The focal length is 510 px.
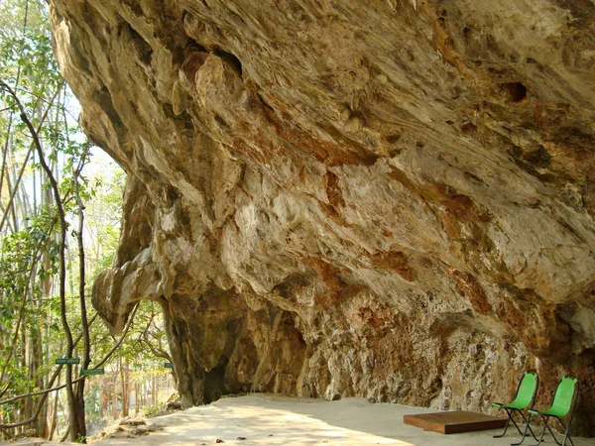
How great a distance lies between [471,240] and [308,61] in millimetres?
2536

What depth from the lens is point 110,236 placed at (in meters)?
18.3

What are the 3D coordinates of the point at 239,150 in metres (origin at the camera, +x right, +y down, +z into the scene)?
(-0.84, -1.06, 7.48)

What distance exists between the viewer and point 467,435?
5.20 m

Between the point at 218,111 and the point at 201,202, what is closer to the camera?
the point at 218,111

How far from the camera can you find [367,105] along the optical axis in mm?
5129

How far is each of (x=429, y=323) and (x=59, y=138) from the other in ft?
23.2

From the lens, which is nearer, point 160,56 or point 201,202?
point 160,56

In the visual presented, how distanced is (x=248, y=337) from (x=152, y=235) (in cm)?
322

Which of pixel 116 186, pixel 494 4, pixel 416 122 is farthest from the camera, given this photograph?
pixel 116 186

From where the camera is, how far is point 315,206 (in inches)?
289

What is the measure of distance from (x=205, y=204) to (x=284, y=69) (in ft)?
15.0

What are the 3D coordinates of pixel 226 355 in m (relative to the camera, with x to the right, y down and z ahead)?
(-1.66, 3.10, 12.04)

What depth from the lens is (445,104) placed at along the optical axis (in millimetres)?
4465

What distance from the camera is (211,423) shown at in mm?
7258

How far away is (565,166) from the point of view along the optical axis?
14.1 ft

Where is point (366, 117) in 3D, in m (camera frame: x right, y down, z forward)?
(0.71, -1.08, 5.27)

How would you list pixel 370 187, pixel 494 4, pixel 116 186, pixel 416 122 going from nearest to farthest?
pixel 494 4
pixel 416 122
pixel 370 187
pixel 116 186

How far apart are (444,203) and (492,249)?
0.68m

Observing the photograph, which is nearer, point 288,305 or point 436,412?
point 436,412

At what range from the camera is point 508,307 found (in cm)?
571

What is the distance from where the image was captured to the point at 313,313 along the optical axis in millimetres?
9664

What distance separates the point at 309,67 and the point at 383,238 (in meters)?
2.70
